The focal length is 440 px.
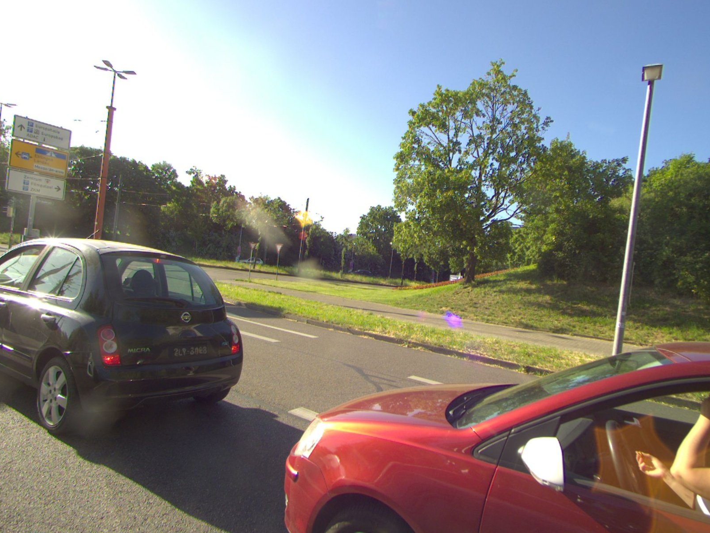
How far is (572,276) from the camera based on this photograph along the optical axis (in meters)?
20.2

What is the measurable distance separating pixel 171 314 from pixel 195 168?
78.6m

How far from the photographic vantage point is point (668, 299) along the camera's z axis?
56.4ft

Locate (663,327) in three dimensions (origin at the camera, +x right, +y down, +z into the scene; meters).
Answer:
(10.82, 2.06, 15.18)

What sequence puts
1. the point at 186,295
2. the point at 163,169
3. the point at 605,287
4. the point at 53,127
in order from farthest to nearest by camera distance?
the point at 163,169 > the point at 53,127 > the point at 605,287 > the point at 186,295

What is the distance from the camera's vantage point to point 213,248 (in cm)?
7434

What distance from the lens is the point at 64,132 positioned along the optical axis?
21.0 m

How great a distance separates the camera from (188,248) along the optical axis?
238ft

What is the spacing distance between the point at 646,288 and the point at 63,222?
7398 centimetres

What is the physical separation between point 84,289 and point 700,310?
1953 centimetres

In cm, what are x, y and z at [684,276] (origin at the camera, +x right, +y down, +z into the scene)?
(1291, 40, 1704)

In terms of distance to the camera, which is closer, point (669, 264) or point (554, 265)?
point (669, 264)

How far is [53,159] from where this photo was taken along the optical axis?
20793 millimetres

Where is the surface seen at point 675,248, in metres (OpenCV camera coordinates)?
(12.98, -0.69, 17.63)

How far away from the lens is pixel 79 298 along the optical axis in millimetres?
3581

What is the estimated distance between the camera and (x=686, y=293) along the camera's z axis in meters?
17.2

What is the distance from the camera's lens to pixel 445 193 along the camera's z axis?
63.8 feet

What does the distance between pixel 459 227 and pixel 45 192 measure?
19784 mm

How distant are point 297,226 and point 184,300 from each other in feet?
243

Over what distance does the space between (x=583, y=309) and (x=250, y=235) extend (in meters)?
65.6

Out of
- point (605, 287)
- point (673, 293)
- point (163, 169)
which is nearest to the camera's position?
point (673, 293)

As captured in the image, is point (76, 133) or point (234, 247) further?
point (234, 247)

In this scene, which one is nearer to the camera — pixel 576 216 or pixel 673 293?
pixel 673 293
